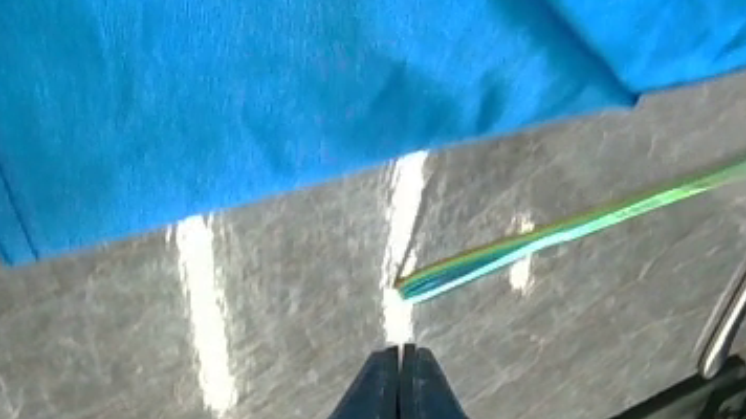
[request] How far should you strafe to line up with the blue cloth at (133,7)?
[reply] 4.3 cm left
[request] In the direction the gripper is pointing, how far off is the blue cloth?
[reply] 3.5 cm
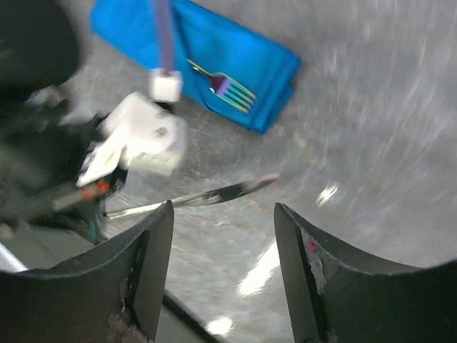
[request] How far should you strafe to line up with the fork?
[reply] 0.6 cm right
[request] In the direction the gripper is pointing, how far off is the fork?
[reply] 18.0 cm
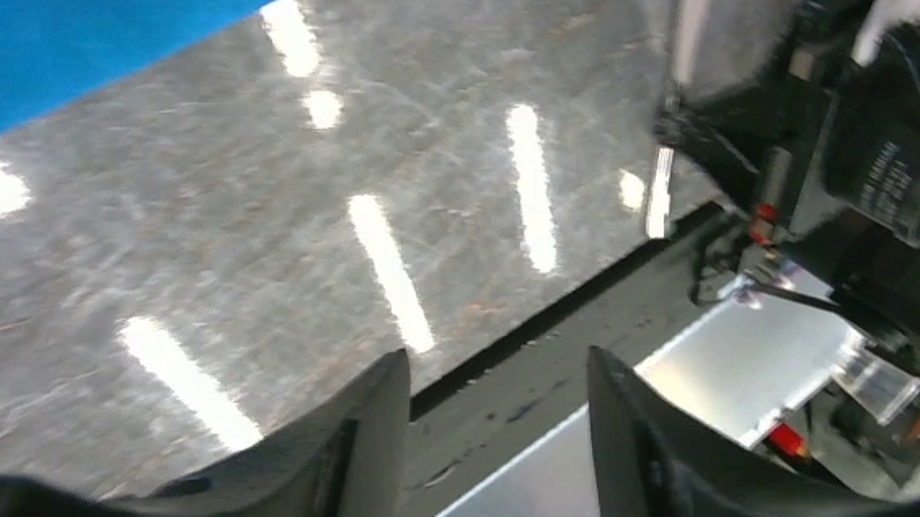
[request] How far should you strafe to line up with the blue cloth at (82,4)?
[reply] 9.6 cm left
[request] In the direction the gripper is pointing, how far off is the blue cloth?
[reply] 6.2 cm
